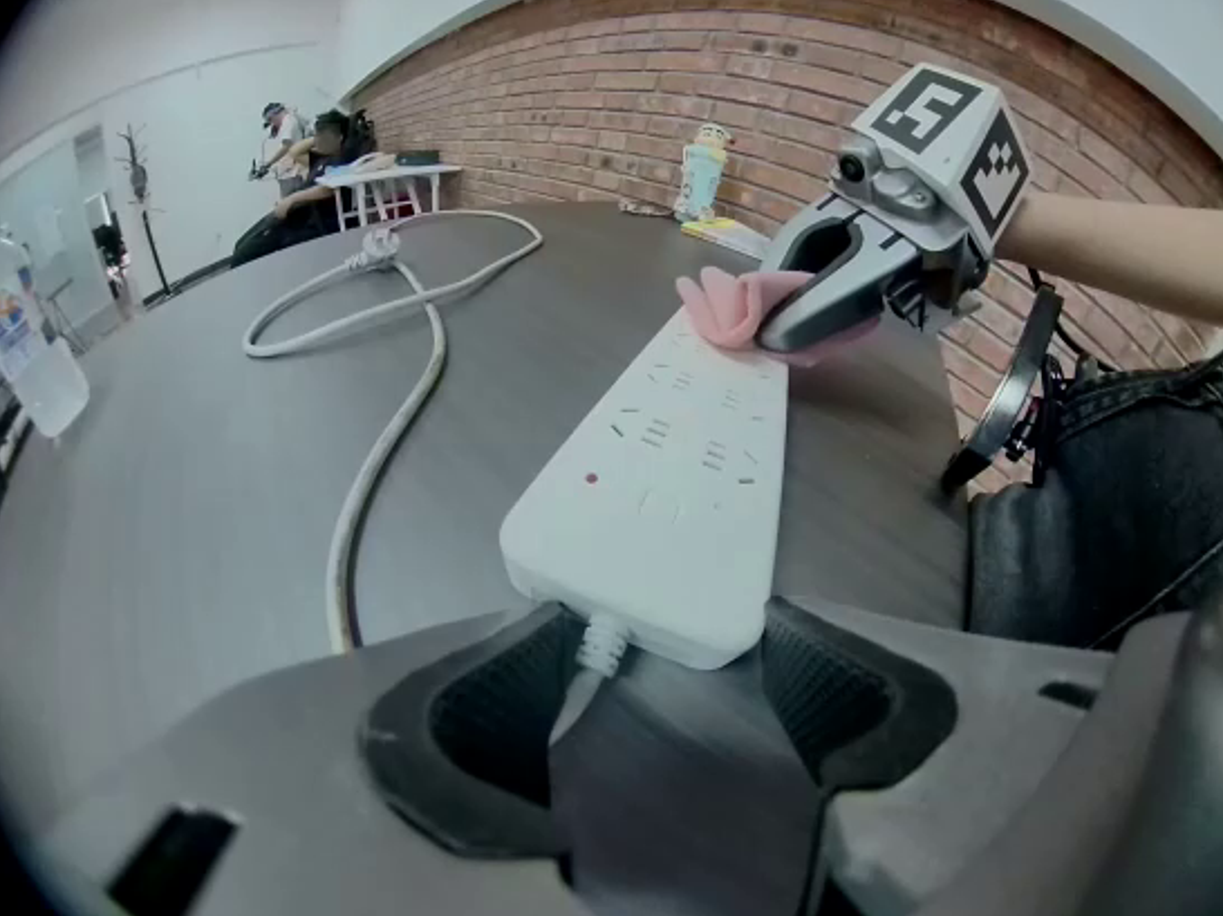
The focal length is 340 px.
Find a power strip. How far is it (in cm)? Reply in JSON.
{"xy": [650, 520], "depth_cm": 10.9}
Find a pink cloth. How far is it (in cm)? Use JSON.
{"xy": [731, 310], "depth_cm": 19.2}
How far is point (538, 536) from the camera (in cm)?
9.5
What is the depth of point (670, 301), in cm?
32.1
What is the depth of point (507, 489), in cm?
13.6
